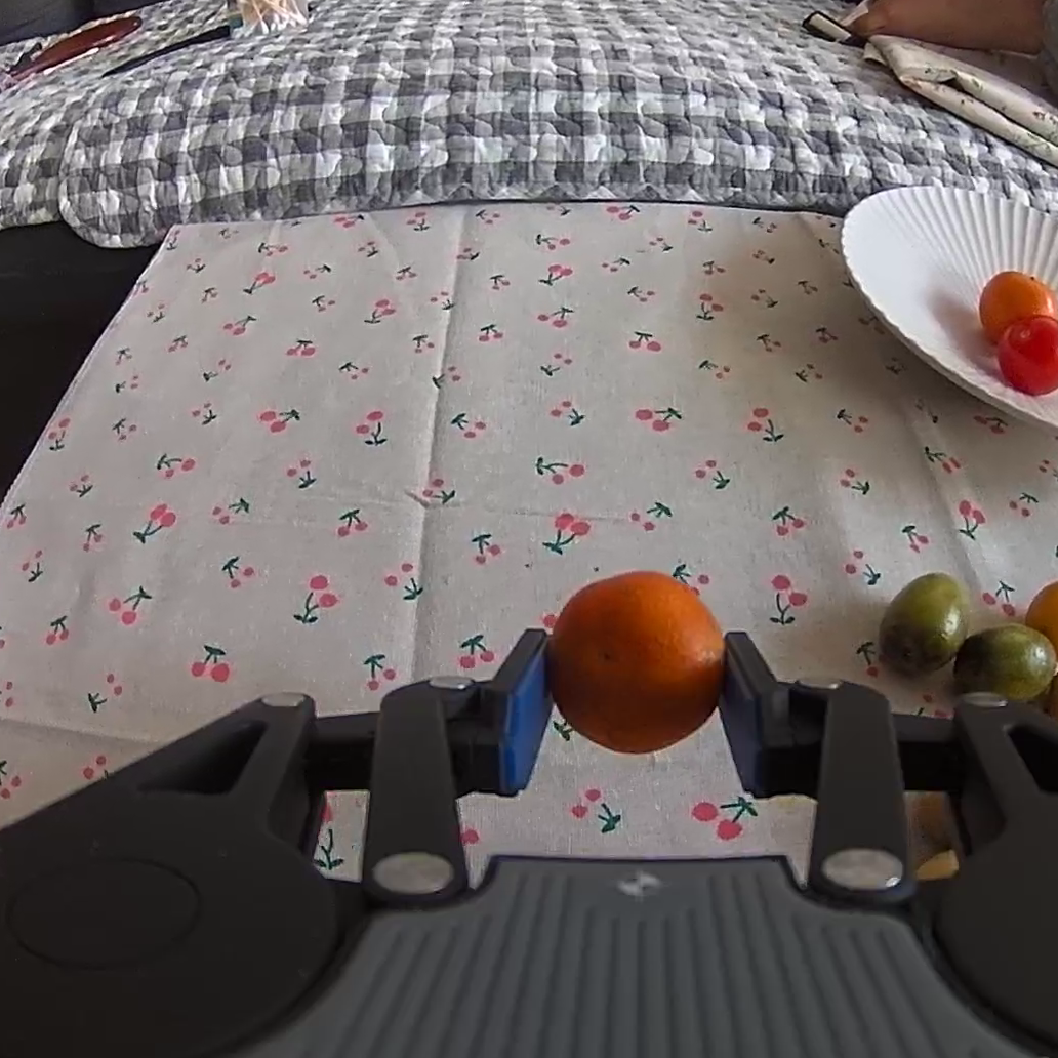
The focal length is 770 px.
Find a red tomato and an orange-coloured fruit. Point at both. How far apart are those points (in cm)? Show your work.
Red tomato: at (1036, 351), depth: about 30.5 cm
Orange-coloured fruit: at (633, 656), depth: about 13.3 cm
Difference across the image: about 19.9 cm
Depth difference = 30.5 - 13.3 = 17.2 cm
Distance = sqrt(difference across the image^2 + depth difference^2) = sqrt(19.9^2 + 17.2^2) = 26.3 cm
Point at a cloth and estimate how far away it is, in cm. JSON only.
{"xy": [348, 452], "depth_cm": 27.6}
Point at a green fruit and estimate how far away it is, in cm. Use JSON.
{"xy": [923, 628], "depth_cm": 21.6}
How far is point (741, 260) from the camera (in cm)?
38.3
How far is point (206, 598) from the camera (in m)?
0.224
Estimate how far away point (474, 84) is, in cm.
40.2
